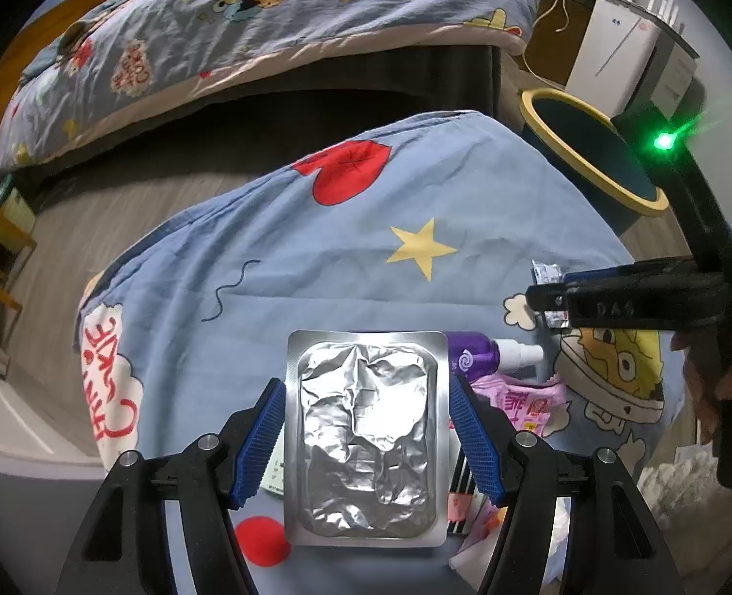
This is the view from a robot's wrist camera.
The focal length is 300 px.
Pixel (445, 409) has a depth from the camera of 4.3 inches.
Relative to the camera, pixel (171, 206) sits at a depth of 22.1 inches.
The camera's distance to pixel (280, 292) is greater than its distance to pixel (234, 448) by 5.3 inches.
In camera coordinates, pixel (399, 146) has a depth of 10.3 inches.
